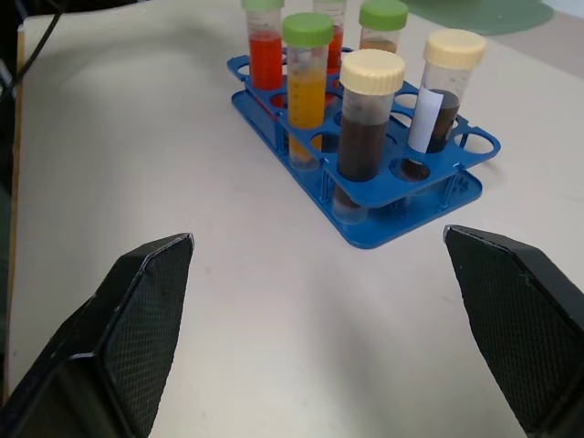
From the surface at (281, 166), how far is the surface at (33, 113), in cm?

roughly 28.2 centimetres

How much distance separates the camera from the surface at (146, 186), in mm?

roughly 297 millimetres

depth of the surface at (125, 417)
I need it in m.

roughly 0.061 metres

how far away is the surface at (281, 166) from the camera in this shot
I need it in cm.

roughly 31.6 centimetres

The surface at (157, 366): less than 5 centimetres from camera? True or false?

false

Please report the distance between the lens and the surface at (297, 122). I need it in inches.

roughly 10.9 inches

